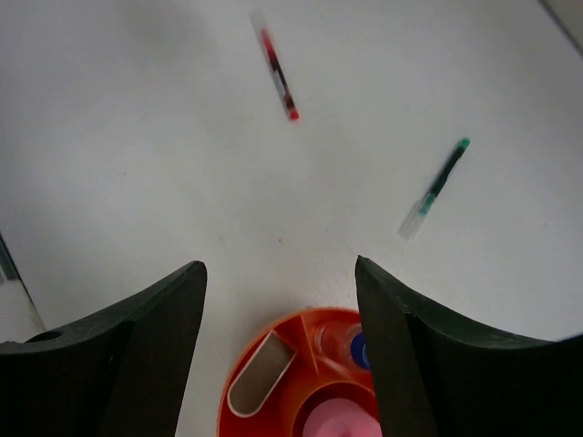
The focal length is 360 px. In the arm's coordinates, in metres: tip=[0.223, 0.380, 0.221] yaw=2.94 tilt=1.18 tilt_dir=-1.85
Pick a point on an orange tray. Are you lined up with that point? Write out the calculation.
Orange tray: at (312, 380)
Where the gripper would land if lowered straight down: (254, 304)
Error right in the picture ≈ 0.033 m
Error up in the picture ≈ -0.056 m
Picture right, in the arm's axes = (cos(yaw), sin(yaw)) = (cos(2.94), sin(2.94)) = (-0.980, 0.200)
Picture up, in the arm's axes = (-sin(yaw), cos(yaw)) = (-0.200, -0.980)
Move = error right × picture right + error up × picture up = 0.033 × (-0.980, 0.200) + (-0.056) × (-0.200, -0.980) = (-0.021, 0.061) m
New position = tip + move = (0.223, 0.380) + (-0.021, 0.061) = (0.202, 0.441) m
Length of the move = √((-0.021)² + 0.061²) = 0.065 m
Lined up (within 0.02 m)? 0.065 ≥ 0.02, so no
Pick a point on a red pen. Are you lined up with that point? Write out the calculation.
Red pen: at (280, 82)
Where the gripper would land if lowered straight down: (254, 304)
Error right in the picture ≈ 0.022 m
Error up in the picture ≈ 0.236 m
Picture right, in the arm's axes = (cos(yaw), sin(yaw)) = (cos(2.94), sin(2.94)) = (-0.980, 0.200)
Picture up, in the arm's axes = (-sin(yaw), cos(yaw)) = (-0.200, -0.980)
Move = error right × picture right + error up × picture up = 0.022 × (-0.980, 0.200) + 0.236 × (-0.200, -0.980) = (-0.069, -0.227) m
New position = tip + move = (0.223, 0.380) + (-0.069, -0.227) = (0.154, 0.153) m
Length of the move = √((-0.069)² + (-0.227)²) = 0.237 m
Lined up (within 0.02 m)? 0.237 ≥ 0.02, so no
